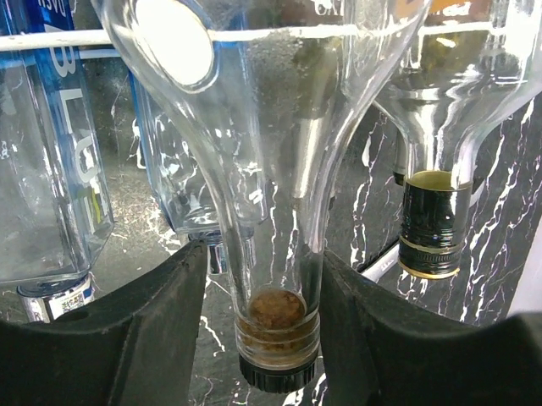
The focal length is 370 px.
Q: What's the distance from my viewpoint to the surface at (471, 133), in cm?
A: That's 14.5 cm.
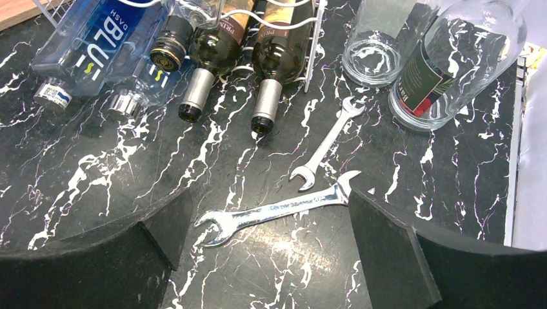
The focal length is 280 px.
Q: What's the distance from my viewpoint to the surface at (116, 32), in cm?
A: That's 39.5 cm.
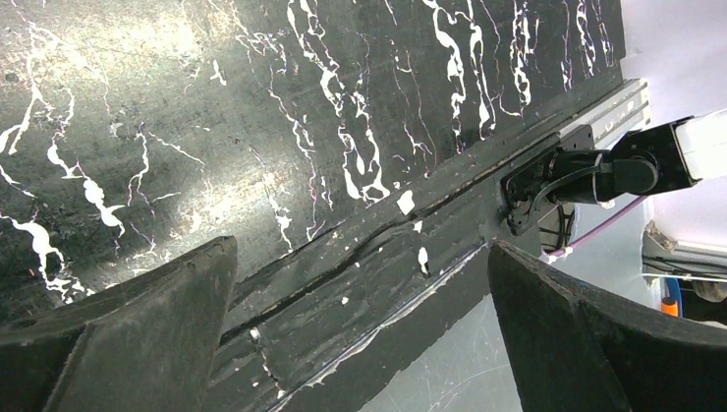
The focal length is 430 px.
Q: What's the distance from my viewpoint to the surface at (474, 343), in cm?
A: That's 45.1 cm.
